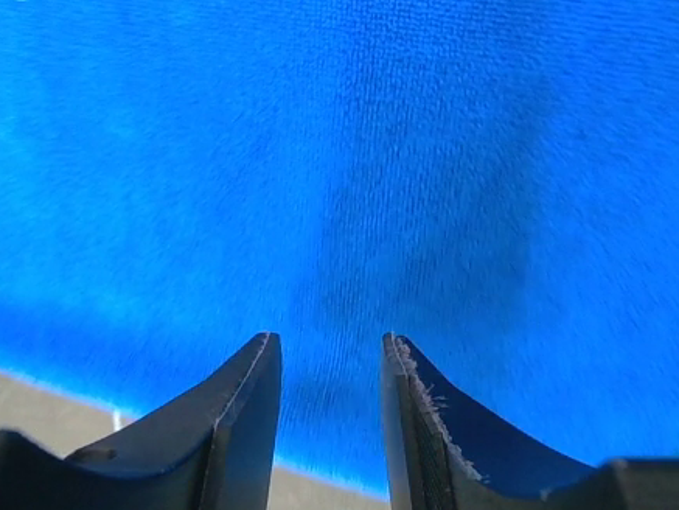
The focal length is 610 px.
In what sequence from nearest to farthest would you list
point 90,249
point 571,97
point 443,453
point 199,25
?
point 443,453, point 571,97, point 199,25, point 90,249

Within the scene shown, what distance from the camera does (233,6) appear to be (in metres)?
0.138

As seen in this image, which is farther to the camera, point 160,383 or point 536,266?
point 160,383

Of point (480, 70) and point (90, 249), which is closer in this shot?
point (480, 70)

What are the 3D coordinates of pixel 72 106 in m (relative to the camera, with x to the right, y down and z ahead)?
(-0.071, -0.039, 0.163)

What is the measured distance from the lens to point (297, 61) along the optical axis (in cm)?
13.8

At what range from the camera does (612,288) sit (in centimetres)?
13.3

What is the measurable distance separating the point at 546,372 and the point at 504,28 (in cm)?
7.9

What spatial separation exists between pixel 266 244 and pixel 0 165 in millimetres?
86

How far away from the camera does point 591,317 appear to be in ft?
0.450

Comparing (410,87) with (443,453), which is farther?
(410,87)

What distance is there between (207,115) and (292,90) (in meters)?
0.024

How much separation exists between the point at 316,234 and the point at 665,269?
0.079 metres

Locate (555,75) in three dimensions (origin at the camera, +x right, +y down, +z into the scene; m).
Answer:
(0.043, -0.036, 0.122)

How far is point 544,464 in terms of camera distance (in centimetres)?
7.4

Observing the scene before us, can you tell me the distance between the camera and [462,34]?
0.125 meters

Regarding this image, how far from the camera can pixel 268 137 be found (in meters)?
0.147

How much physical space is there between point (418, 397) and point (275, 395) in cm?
4.0

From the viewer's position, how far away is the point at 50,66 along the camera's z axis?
16.0 cm

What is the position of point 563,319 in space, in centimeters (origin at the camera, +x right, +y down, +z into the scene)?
(5.2, 1.5, 14.0)

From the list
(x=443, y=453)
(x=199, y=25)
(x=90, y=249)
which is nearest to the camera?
(x=443, y=453)

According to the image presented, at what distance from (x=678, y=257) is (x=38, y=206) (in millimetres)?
169

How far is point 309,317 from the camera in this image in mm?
161
